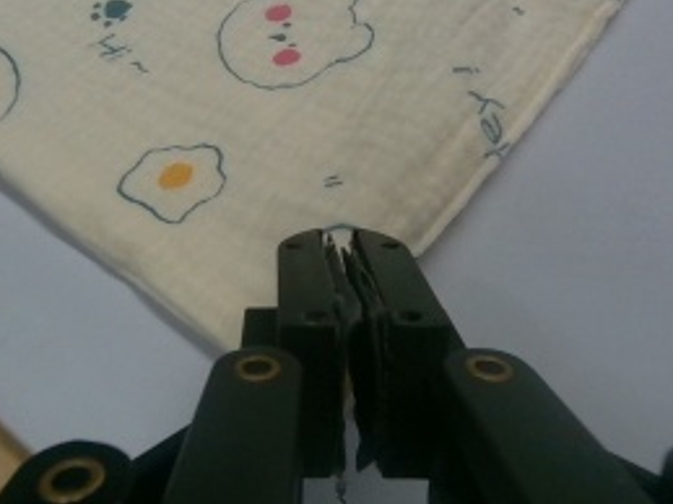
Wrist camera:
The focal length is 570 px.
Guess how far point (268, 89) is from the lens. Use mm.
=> 165 mm
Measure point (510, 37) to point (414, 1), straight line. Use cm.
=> 3 cm
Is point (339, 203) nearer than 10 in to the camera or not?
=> Yes
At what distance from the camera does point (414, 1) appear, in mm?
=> 176 mm
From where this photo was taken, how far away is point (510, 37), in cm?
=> 17 cm
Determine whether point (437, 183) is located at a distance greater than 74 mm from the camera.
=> Yes
